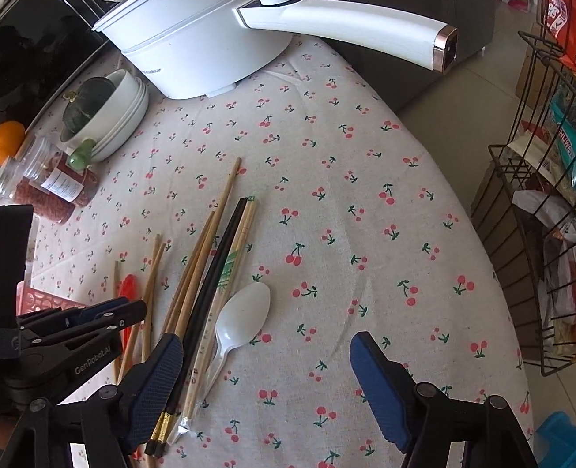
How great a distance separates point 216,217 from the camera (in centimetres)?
23.5

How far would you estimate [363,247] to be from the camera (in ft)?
0.625

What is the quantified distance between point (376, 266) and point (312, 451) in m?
0.136

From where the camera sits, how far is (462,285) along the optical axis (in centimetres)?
15.6

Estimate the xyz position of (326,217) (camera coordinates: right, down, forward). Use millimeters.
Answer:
(30, -13, 209)

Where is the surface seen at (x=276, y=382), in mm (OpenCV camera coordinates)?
(-7, 102, 168)

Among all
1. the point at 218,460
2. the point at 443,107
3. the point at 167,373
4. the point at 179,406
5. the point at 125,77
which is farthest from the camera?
the point at 443,107

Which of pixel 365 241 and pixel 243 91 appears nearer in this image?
pixel 365 241

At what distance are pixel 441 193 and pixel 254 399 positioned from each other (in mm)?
208

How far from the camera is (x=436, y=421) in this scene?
0.055m

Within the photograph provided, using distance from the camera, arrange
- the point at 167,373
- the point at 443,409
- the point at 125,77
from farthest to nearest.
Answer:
the point at 125,77, the point at 167,373, the point at 443,409

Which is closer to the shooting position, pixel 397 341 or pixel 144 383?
pixel 144 383

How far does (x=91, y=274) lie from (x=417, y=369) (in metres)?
0.346

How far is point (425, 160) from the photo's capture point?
20.5 cm

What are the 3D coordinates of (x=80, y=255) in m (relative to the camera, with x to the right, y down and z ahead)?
(-0.274, 0.021, 0.284)

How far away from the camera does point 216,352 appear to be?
186mm

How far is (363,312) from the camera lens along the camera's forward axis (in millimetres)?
171

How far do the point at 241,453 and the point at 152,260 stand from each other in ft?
0.630

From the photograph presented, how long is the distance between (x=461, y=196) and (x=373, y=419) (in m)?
0.494

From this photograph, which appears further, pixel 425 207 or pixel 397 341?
pixel 425 207

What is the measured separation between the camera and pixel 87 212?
312mm

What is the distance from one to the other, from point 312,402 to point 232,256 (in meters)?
0.126

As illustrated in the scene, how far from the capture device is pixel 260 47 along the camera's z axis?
27.0 cm
